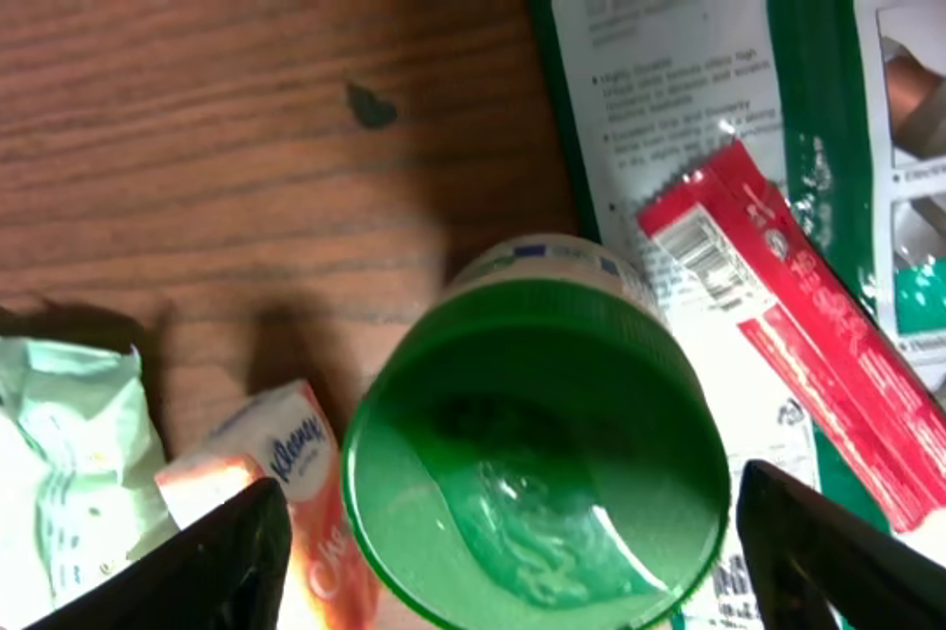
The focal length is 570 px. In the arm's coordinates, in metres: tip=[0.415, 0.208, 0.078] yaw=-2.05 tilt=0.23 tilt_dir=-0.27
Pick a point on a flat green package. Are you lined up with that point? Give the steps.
Flat green package: at (785, 175)
Spot straight below the gripper: (497, 519)
Offset right in the picture ≈ 0.070 m
Offset up in the picture ≈ 0.059 m
Picture right, in the arm's axes = (cos(yaw), sin(yaw)) = (cos(-2.05), sin(-2.05)) = (-0.461, -0.887)
Picture up, in the arm's axes = (-sin(yaw), cos(yaw)) = (0.887, -0.461)
Move = offset right * picture right + offset up * picture up = 0.070 * (-0.461, -0.887) + 0.059 * (0.887, -0.461) = (0.020, -0.089) m
Target = tip + move = (0.415, 0.208) + (0.020, -0.089) = (0.435, 0.119) m
Length of the move = sqrt(0.020^2 + (-0.089)^2) = 0.091 m
Lined up (within 0.02 m)? 0.091 >= 0.02, so no
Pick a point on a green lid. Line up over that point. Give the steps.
Green lid: at (531, 464)
Spot straight below the gripper: (497, 519)
Offset right in the picture ≈ 0.005 m
Offset up in the picture ≈ 0.012 m
Picture right, in the arm's axes = (cos(yaw), sin(yaw)) = (cos(-2.05), sin(-2.05)) = (-0.461, -0.887)
Picture up, in the arm's axes = (-sin(yaw), cos(yaw)) = (0.887, -0.461)
Move = offset right * picture right + offset up * picture up = 0.005 * (-0.461, -0.887) + 0.012 * (0.887, -0.461) = (0.008, -0.010) m
Target = tip + move = (0.415, 0.208) + (0.008, -0.010) = (0.423, 0.198) m
Length of the move = sqrt(0.008^2 + (-0.010)^2) = 0.013 m
Lined up to begin with (within 0.02 m)? 0.013 < 0.02, so yes
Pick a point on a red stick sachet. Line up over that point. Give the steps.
Red stick sachet: at (820, 333)
Spot straight below the gripper: (497, 519)
Offset right in the picture ≈ 0.082 m
Offset up in the picture ≈ 0.019 m
Picture right, in the arm's axes = (cos(yaw), sin(yaw)) = (cos(-2.05), sin(-2.05)) = (-0.461, -0.887)
Picture up, in the arm's axes = (-sin(yaw), cos(yaw)) = (0.887, -0.461)
Move = offset right * picture right + offset up * picture up = 0.082 * (-0.461, -0.887) + 0.019 * (0.887, -0.461) = (-0.021, -0.081) m
Target = tip + move = (0.415, 0.208) + (-0.021, -0.081) = (0.394, 0.127) m
Length of the move = sqrt((-0.021)^2 + (-0.081)^2) = 0.084 m
Lined up to begin with (within 0.02 m)? 0.084 >= 0.02, so no
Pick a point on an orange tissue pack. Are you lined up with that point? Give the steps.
Orange tissue pack: at (323, 522)
Spot straight below the gripper: (497, 519)
Offset right in the picture ≈ -0.051 m
Offset up in the picture ≈ -0.034 m
Picture right, in the arm's axes = (cos(yaw), sin(yaw)) = (cos(-2.05), sin(-2.05)) = (-0.461, -0.887)
Picture up, in the arm's axes = (-sin(yaw), cos(yaw)) = (0.887, -0.461)
Move = offset right * picture right + offset up * picture up = -0.051 * (-0.461, -0.887) + (-0.034) * (0.887, -0.461) = (-0.007, 0.061) m
Target = tip + move = (0.415, 0.208) + (-0.007, 0.061) = (0.408, 0.269) m
Length of the move = sqrt((-0.007)^2 + 0.061^2) = 0.061 m
Lined up (within 0.02 m)? 0.061 >= 0.02, so no
